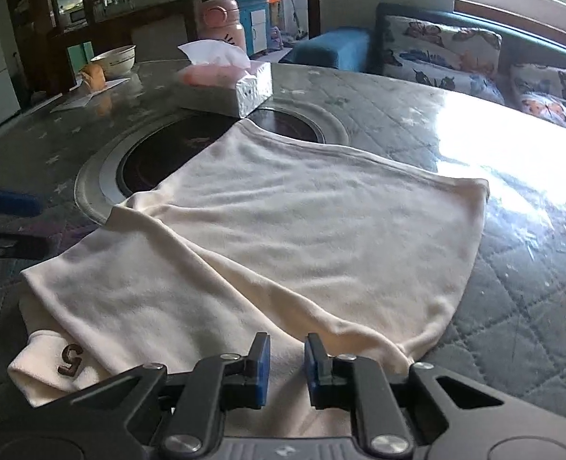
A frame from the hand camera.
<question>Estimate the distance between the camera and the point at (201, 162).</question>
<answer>About 35.4cm.</answer>
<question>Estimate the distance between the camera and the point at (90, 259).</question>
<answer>About 22.9cm.</answer>
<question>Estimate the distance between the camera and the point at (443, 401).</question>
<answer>About 6.4cm.</answer>
